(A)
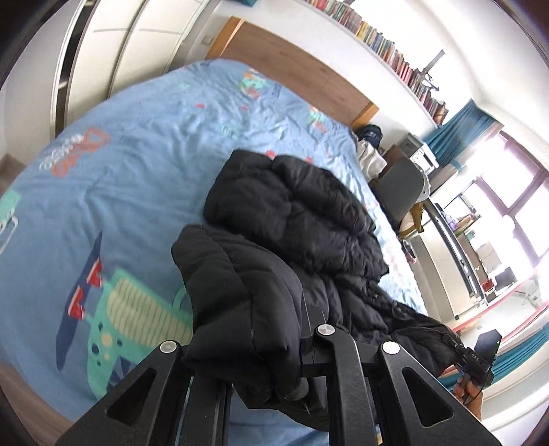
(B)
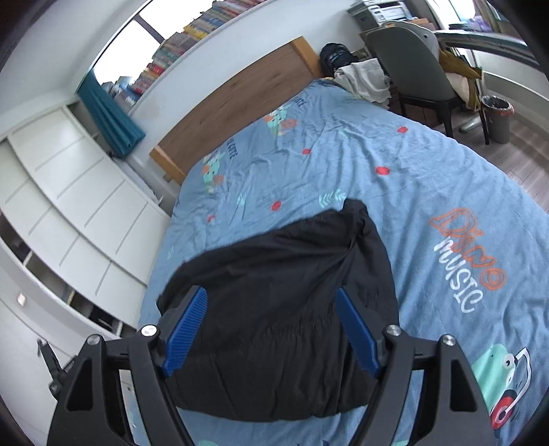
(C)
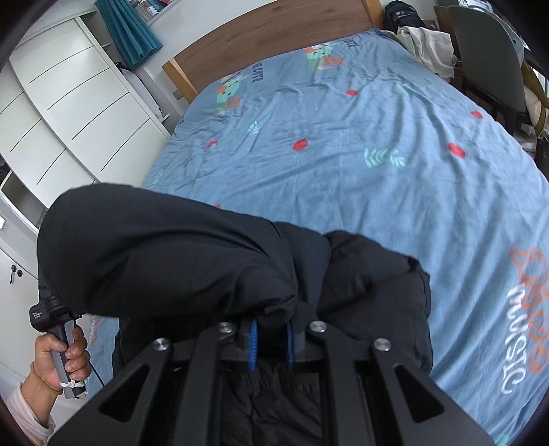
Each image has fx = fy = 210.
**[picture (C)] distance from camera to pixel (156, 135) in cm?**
134.7

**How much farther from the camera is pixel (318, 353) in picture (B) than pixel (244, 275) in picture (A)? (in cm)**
12.5

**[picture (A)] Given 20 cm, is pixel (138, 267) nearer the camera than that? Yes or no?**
No.

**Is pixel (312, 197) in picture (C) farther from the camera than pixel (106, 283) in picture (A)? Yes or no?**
Yes.

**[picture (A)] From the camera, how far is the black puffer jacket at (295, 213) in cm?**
40.3

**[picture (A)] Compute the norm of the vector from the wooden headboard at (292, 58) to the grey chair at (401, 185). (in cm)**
140.2

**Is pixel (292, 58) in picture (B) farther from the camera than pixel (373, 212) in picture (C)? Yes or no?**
Yes.

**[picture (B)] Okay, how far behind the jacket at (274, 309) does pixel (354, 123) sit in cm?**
50.8

